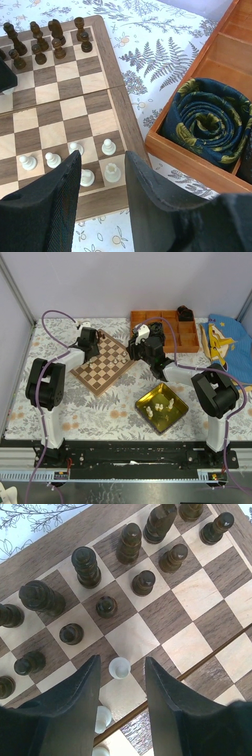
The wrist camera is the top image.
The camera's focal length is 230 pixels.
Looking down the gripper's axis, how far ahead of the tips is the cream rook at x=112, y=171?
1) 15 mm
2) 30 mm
2
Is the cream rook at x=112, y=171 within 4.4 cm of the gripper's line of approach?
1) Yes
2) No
2
